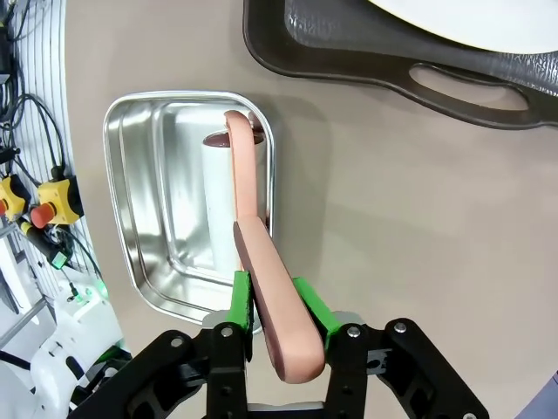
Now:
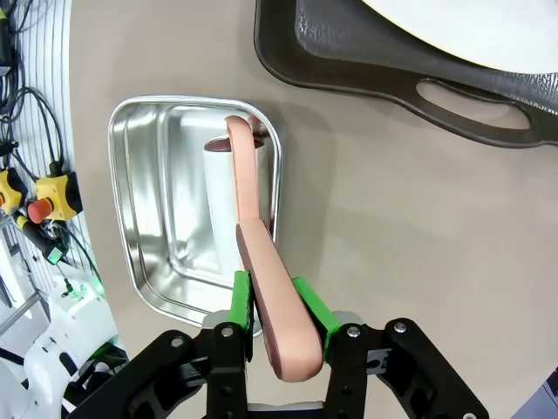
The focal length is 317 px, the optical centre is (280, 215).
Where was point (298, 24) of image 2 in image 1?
[288, 15]
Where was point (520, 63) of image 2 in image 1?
[515, 43]
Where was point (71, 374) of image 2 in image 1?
[78, 377]
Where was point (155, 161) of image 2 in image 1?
[151, 159]
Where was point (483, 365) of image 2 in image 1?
[491, 357]
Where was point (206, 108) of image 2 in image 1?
[200, 104]
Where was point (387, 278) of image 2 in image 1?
[389, 270]
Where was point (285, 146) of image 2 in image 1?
[279, 139]
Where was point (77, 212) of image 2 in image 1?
[79, 216]
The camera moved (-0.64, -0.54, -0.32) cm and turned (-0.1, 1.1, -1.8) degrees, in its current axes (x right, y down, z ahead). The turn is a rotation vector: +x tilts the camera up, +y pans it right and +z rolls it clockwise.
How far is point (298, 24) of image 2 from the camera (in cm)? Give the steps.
Match in image 1: (288, 15)
Lens distortion: too large to triangulate
Depth ≈ 18.5 cm
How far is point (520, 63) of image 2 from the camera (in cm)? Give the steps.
Match in image 1: (515, 43)
Lens distortion: too large to triangulate
Depth ≈ 13.6 cm
